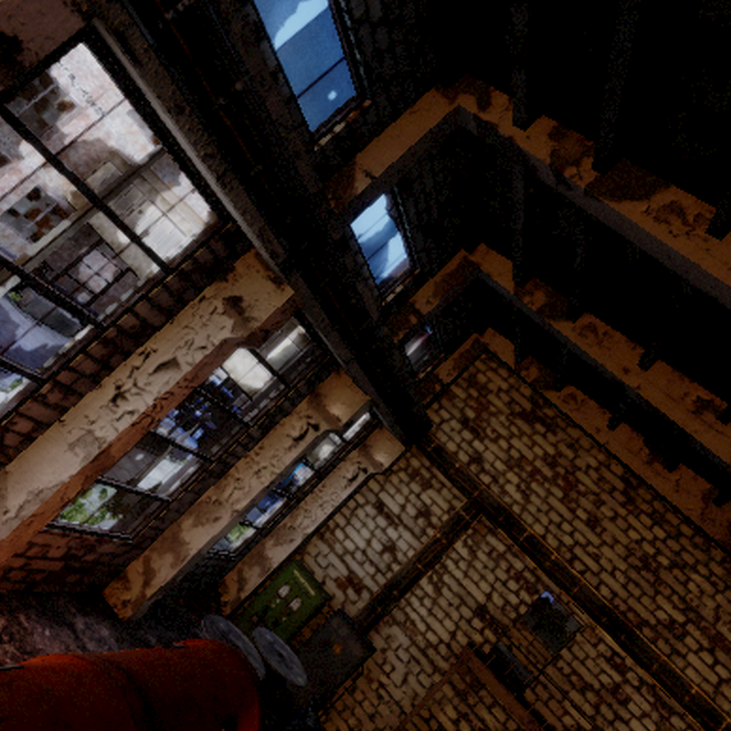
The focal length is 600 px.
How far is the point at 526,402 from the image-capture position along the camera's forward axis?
16.3 metres

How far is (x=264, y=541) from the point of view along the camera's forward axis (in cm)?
1615

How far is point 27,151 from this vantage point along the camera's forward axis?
26.0 meters

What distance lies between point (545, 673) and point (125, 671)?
10588 millimetres

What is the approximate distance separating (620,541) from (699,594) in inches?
82.6

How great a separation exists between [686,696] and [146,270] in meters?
23.3

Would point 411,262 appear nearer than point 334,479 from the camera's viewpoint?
Yes

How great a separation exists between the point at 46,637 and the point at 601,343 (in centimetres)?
1088

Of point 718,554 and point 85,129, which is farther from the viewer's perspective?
point 85,129

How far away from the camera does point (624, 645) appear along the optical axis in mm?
13468

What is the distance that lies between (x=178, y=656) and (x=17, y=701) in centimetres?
292

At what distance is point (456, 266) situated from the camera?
13.0 meters

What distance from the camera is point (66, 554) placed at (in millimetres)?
10508

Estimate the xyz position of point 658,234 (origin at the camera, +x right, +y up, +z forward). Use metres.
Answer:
(3.70, 1.64, 7.33)

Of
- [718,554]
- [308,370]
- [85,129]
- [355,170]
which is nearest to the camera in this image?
[355,170]

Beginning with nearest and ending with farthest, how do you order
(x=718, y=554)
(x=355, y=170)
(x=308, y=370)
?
1. (x=355, y=170)
2. (x=308, y=370)
3. (x=718, y=554)

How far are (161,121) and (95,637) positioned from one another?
875 centimetres

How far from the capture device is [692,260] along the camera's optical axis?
7098mm

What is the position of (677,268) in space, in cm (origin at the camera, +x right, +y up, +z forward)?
(401, 124, 743)

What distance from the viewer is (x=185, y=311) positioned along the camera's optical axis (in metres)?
8.53

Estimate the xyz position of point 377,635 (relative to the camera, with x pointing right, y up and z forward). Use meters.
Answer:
(0.36, -6.81, 14.96)

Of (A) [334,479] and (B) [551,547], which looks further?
(A) [334,479]

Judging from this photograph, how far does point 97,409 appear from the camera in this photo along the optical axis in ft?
27.1
